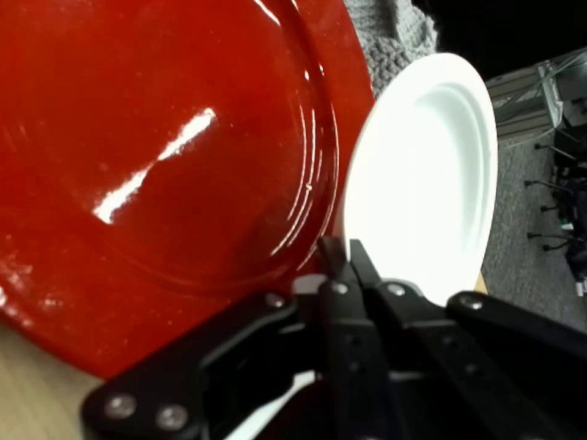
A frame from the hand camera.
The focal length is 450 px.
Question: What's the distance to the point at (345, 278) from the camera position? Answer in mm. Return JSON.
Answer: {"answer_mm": 136}

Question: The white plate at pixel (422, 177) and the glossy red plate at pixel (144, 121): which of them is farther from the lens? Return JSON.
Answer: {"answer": "white plate"}

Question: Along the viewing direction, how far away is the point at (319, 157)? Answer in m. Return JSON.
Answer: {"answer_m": 0.262}

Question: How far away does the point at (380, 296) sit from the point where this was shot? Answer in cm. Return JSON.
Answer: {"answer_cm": 12.5}

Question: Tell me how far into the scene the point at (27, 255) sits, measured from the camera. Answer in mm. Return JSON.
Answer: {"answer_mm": 131}

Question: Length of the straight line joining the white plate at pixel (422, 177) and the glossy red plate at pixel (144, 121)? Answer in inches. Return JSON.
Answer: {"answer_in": 5.3}

